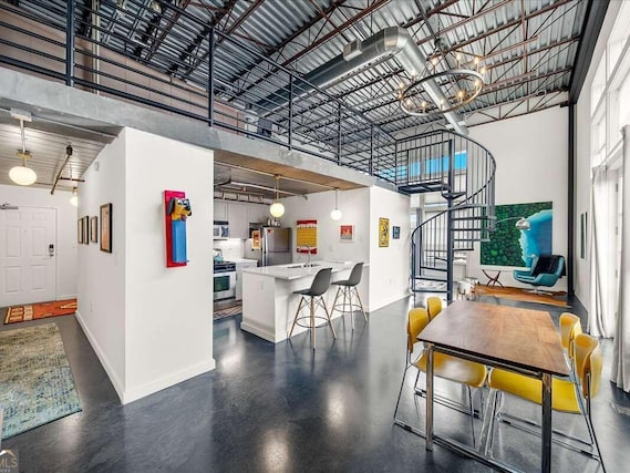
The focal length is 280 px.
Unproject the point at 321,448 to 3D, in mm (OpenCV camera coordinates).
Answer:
(40, 1507, 2019)

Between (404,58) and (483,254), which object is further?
(483,254)

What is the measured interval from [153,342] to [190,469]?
4.07 feet

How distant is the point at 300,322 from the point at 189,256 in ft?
7.30

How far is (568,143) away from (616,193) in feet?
12.8

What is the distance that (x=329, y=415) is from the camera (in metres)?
2.37

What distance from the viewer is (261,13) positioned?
435 centimetres

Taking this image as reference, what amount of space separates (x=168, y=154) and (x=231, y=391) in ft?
7.90

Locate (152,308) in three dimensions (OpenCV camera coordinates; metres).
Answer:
(-1.58, 0.70, 2.66)

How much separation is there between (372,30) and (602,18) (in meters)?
3.32

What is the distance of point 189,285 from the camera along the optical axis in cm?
295

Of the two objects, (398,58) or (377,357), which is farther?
(398,58)

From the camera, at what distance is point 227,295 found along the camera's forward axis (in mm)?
6115

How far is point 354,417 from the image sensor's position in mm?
2375

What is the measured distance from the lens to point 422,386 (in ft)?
9.50

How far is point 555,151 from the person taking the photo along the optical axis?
7.57 metres

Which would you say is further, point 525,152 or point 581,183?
point 525,152

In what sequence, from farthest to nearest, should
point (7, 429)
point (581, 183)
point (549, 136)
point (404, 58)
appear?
point (549, 136), point (581, 183), point (404, 58), point (7, 429)

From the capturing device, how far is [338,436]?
213 cm

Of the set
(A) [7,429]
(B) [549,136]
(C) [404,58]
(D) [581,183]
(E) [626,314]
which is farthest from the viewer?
(B) [549,136]

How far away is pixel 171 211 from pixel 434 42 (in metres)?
5.27

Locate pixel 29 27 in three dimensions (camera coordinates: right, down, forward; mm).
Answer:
(-3700, -2701, 3484)

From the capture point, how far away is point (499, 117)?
827 cm
